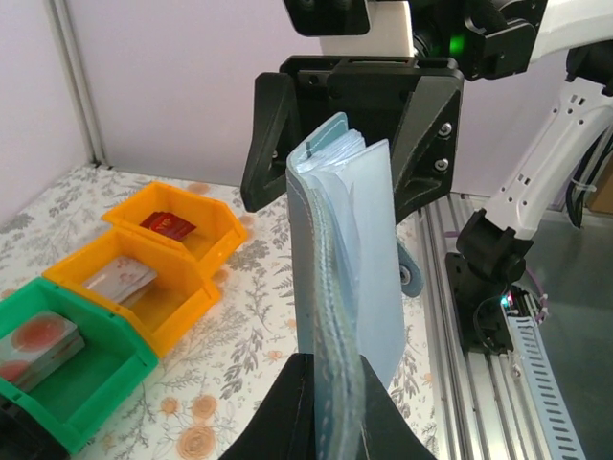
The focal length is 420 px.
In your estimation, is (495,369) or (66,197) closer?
(495,369)

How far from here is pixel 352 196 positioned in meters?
0.11

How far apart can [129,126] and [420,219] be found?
0.63 meters

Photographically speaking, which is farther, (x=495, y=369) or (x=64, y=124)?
(x=64, y=124)

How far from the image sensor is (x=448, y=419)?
1.583ft

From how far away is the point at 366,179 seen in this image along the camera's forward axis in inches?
4.56

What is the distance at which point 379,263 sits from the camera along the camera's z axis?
12.7 cm

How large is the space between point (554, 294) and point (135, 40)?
857 millimetres

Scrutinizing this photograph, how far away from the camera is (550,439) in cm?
46.5

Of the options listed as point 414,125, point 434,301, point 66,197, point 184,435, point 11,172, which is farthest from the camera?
point 66,197

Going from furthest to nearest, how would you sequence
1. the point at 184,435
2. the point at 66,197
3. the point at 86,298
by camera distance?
the point at 66,197, the point at 86,298, the point at 184,435

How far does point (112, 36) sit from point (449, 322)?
0.77 m

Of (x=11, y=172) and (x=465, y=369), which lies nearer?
(x=465, y=369)

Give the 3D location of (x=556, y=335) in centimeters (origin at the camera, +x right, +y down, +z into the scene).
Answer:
(36.2, 15.3, 58.3)

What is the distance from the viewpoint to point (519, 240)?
20.31 inches

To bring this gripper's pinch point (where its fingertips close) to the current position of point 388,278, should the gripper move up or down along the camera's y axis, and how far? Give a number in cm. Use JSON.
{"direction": "up", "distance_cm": 1.9}

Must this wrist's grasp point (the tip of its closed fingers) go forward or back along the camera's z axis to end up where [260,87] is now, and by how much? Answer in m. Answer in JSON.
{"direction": "forward", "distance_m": 0.130}

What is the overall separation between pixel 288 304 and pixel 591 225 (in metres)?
0.65

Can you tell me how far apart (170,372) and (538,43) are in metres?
0.51

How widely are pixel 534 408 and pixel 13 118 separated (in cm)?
89.3

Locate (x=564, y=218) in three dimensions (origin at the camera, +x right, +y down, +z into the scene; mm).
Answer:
(527, -22, 821)

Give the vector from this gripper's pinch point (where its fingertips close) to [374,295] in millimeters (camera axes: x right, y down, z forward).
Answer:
(15, -14, 31)

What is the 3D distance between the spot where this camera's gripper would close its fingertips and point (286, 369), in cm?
1.6

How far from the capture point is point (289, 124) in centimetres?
22.9

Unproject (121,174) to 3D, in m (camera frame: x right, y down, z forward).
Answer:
(-0.377, -0.112, 0.855)

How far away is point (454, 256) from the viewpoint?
70.2cm

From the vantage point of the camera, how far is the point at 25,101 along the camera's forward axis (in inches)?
28.38
